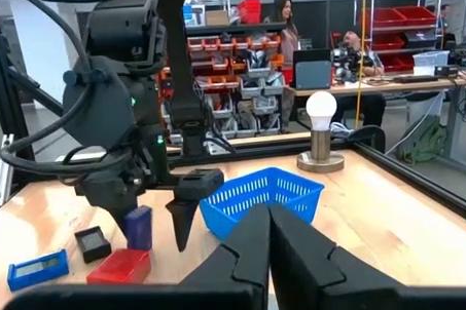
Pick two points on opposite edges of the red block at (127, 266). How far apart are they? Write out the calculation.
True size ≈ 5.8 cm
Edge pixels: (97, 266), (150, 266)
Size in the image = 150 - 97 = 53 px
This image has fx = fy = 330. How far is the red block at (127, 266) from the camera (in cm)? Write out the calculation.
Depth = focal length · true size / size in the image = 330 · 5.8 / 53 = 36.1 cm
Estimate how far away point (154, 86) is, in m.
0.354
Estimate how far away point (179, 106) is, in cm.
68.1
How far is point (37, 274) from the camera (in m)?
0.383
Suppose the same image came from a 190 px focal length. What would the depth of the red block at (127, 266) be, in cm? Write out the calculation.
Depth = focal length · true size / size in the image = 190 · 5.8 / 53 = 20.8 cm
